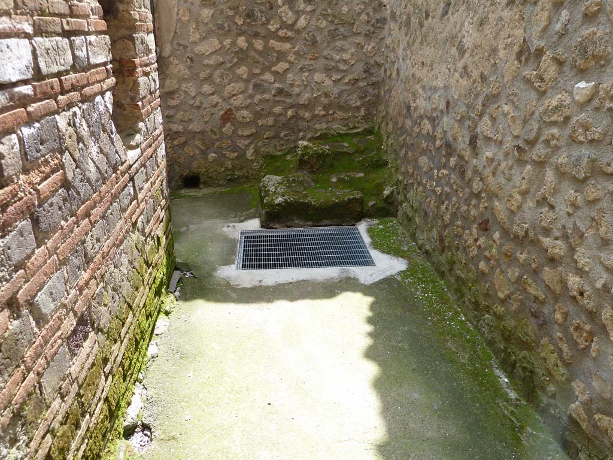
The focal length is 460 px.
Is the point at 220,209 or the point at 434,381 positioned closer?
the point at 434,381

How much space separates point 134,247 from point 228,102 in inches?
125

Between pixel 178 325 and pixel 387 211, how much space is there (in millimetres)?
2587

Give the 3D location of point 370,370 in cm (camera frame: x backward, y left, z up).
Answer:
(-273, -38, -83)

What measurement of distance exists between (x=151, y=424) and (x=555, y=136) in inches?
95.8

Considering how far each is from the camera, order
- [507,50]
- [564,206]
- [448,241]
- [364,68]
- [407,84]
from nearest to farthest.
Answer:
[564,206], [507,50], [448,241], [407,84], [364,68]

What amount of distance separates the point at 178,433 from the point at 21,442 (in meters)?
0.95

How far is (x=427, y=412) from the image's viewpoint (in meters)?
2.43

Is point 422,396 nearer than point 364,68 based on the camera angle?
Yes

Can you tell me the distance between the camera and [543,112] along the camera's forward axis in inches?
90.0

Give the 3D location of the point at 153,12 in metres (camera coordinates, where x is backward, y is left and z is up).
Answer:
(-5.01, 1.65, 2.34)

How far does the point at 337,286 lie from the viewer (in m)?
3.67

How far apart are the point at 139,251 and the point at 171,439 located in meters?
1.09

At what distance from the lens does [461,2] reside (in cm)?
327

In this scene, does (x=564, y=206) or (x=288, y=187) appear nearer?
(x=564, y=206)

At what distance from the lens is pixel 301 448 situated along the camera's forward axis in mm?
2199

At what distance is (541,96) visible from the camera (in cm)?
232

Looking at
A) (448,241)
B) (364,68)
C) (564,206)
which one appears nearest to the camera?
(564,206)

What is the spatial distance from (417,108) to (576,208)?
233cm

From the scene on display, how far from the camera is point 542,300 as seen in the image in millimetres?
2348

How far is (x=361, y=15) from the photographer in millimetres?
5215

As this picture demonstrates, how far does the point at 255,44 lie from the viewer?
5246mm

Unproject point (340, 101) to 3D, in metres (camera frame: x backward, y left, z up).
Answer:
(-5.55, -0.40, 1.54)
